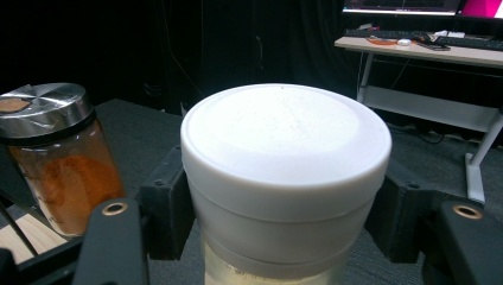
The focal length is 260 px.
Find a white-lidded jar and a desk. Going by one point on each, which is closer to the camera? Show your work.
White-lidded jar: at (285, 172), depth ≈ 5.9 cm
Desk: at (427, 54), depth ≈ 126.2 cm
Depths: 5.9 < 126.2
Answer: white-lidded jar
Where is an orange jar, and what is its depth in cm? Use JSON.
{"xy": [56, 160], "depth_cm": 16.2}
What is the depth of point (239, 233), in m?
0.065
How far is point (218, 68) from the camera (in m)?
1.730
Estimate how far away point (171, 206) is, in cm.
7.0
